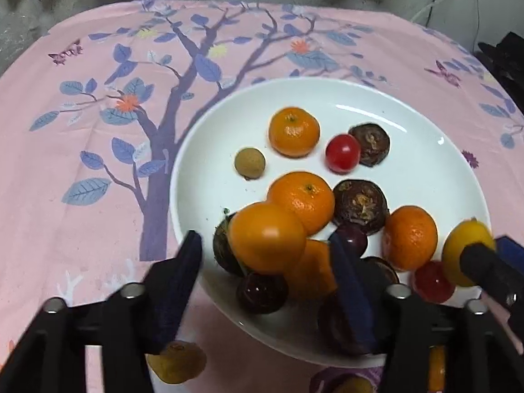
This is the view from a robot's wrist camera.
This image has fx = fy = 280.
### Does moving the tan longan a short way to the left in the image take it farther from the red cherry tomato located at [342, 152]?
yes

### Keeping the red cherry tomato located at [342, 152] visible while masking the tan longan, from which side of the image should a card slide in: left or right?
left

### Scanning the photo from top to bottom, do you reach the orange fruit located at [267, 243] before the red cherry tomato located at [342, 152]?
no

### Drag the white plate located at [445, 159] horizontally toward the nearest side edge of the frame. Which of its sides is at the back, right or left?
left

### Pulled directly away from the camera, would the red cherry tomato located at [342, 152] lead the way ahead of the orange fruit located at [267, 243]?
yes

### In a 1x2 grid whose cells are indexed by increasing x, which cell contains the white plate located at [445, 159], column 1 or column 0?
column 1

